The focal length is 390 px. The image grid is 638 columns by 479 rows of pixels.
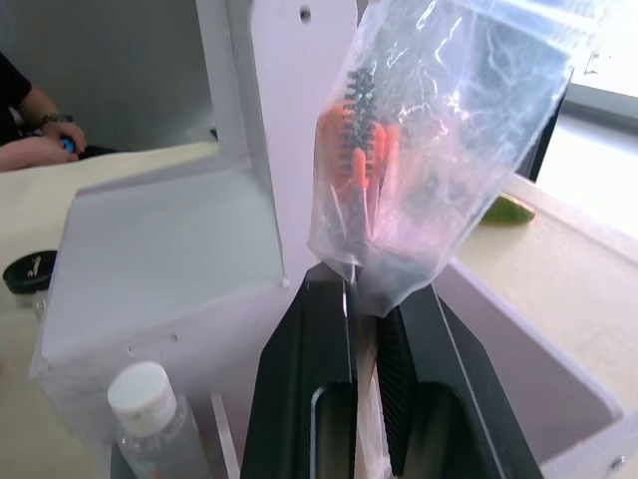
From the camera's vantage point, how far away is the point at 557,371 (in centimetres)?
14.0

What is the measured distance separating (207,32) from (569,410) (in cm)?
28.7

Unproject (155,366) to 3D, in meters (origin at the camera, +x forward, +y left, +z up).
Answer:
(0.166, 0.070, -0.057)

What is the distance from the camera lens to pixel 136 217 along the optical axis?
0.847 ft

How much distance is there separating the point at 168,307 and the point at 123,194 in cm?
14.1

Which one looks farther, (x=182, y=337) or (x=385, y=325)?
(x=182, y=337)

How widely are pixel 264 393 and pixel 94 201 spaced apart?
0.269 meters

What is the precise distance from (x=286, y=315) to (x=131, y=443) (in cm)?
13.9

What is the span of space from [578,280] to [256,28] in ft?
1.296

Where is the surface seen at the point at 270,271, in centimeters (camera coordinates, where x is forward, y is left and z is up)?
(20.3, 2.5, -1.9)

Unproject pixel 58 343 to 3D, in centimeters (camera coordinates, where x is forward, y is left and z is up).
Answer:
(16.7, 11.2, -4.7)

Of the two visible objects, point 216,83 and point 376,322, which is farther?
point 216,83

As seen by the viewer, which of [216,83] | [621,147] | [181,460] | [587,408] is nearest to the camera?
[587,408]

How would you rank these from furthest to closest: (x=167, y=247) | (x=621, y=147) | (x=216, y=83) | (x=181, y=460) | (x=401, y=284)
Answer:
(x=621, y=147)
(x=216, y=83)
(x=167, y=247)
(x=181, y=460)
(x=401, y=284)

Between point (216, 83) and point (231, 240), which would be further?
point (216, 83)

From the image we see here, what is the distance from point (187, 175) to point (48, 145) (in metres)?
0.738

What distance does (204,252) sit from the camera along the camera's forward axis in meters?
0.220

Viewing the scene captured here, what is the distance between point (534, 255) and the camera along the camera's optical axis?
0.418m

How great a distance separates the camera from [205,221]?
0.831 ft

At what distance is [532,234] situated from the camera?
0.453 m

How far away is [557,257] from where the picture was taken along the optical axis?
0.415 m

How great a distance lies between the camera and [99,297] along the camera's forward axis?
0.191 metres

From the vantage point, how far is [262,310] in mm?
189
